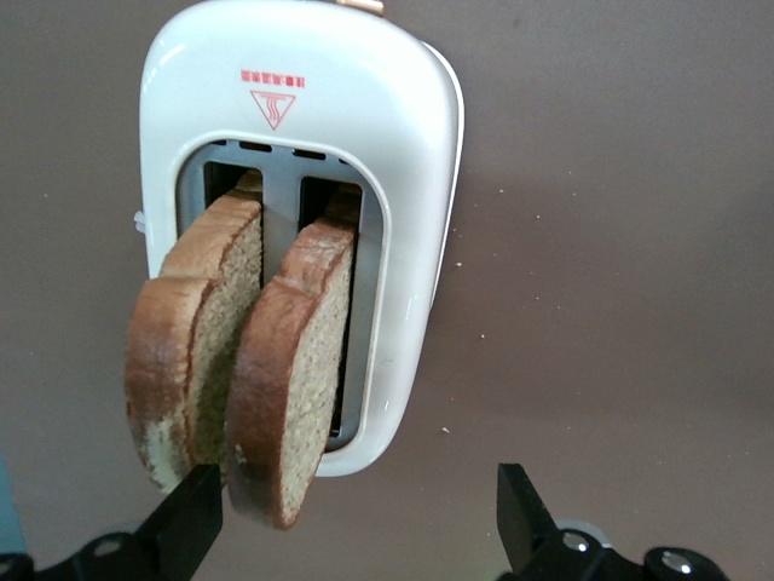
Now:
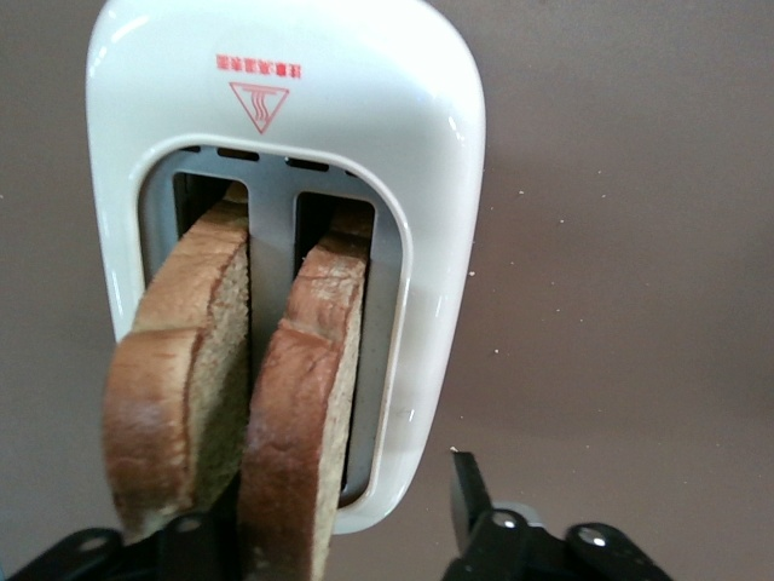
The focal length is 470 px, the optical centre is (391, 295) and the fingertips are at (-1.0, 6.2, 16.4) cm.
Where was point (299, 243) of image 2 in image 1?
[301, 221]
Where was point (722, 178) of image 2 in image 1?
[682, 177]
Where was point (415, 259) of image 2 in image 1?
[393, 232]
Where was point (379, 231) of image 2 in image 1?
[365, 208]
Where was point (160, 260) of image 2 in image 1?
[186, 230]
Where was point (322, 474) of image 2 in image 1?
[295, 397]
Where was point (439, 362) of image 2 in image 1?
[415, 326]
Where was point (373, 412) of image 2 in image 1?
[360, 372]
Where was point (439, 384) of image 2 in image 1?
[417, 347]
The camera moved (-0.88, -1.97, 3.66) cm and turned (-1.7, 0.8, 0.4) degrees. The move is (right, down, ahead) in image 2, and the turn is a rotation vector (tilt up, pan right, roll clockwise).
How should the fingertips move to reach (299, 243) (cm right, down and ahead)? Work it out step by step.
In image 1: (301, 221)
Lens distortion: small
Corrected for the turn = (301, 221) rotated by (1.7, -0.8, -0.4) degrees = (293, 207)
Shift in y = 207 - 243 = -36 px
Pixels from centre = 207 - 295 = -88 px
Depth = (focal length × move down - pixels from centre × move ahead) / shift = (470 × (-1.97) - (-88) × 3.66) / (-36) = (-925.9 - (-322.08)) / (-36) = -603.82 / (-36) = 16.8 cm
Right of the camera = (x - centre x) × depth / focal length = (299 - 391) × 16.8 / 470 = -3.3 cm
Down from the camera = (y - centre y) × depth / focal length = (243 - 295) × 16.8 / 470 = -1.9 cm
Offset = (right, down, depth) - fingertips = (-3.3, -1.9, 16.8) - (-1.0, 6.2, 16.4) = (-2.3, -8.1, 0.4) cm
Is that point where the fingertips would close? no
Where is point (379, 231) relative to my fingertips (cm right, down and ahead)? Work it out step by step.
In image 1: (365, 208)
Lens distortion: small
Corrected for the turn = (365, 208) rotated by (1.7, -0.8, -0.4) degrees = (358, 194)
Shift in y = 194 - 231 = -37 px
Pixels from centre = 194 - 295 = -101 px
Depth = (focal length × move down - pixels from centre × move ahead) / shift = (470 × (-1.97) - (-101) × 3.66) / (-37) = (-925.9 - (-369.66)) / (-37) = -556.24 / (-37) = 15.0 cm
Right of the camera = (x - centre x) × depth / focal length = (379 - 391) × 15.0 / 470 = -0.4 cm
Down from the camera = (y - centre y) × depth / focal length = (231 - 295) × 15.0 / 470 = -2.0 cm
Offset = (right, down, depth) - fingertips = (-0.4, -2.0, 15.0) - (-1.0, 6.2, 16.4) = (0.6, -8.2, -1.4) cm
Is that point where the fingertips would close? no
